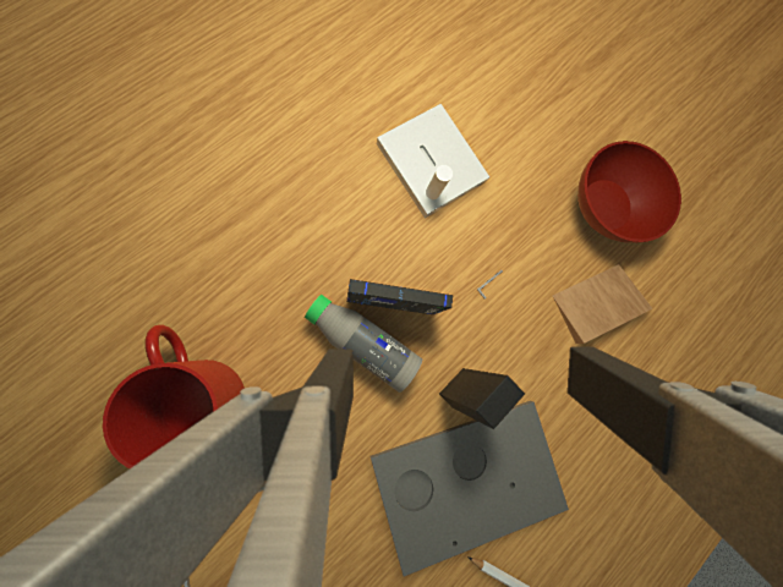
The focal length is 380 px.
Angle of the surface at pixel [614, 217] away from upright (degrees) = 90°
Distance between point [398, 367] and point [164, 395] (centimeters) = 23.5 cm
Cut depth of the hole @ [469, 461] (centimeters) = 0.4 cm
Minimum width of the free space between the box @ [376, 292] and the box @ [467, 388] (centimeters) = 6.8 cm
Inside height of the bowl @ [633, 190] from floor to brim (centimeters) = 4.4 cm
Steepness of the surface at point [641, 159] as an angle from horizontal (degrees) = 70°
